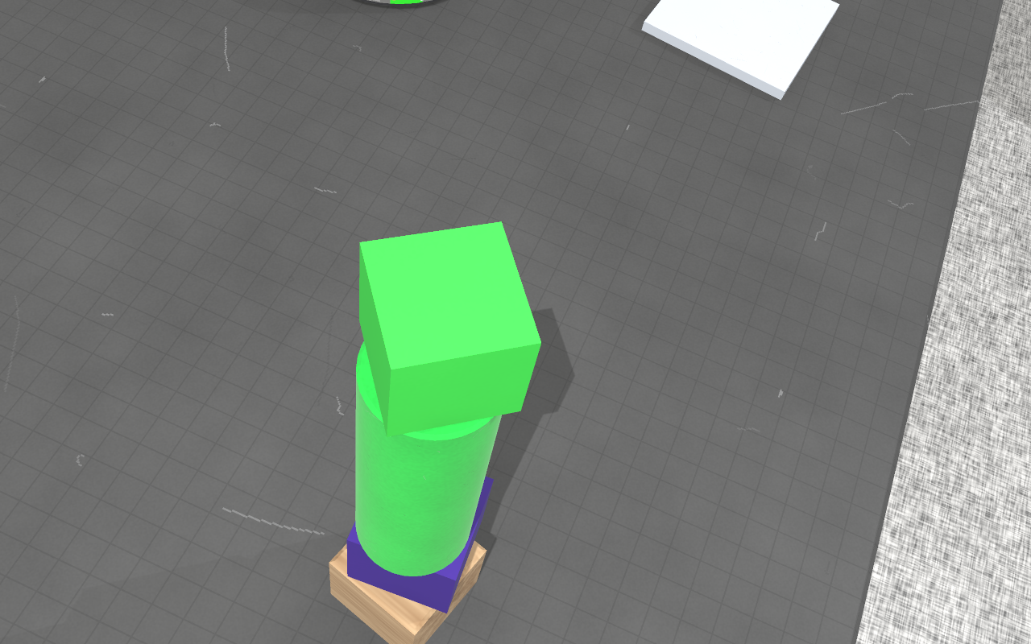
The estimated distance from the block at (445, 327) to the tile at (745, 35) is 13.0 inches.
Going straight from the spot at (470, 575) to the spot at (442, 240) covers 5.7 inches.
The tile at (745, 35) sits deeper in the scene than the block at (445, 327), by 11.2 inches.
